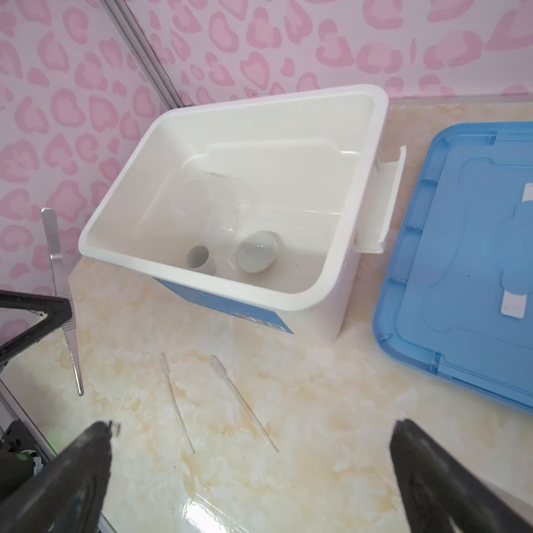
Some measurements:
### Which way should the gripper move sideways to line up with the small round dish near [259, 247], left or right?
right

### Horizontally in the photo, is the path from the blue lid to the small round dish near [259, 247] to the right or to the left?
left

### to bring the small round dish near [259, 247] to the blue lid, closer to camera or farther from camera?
closer

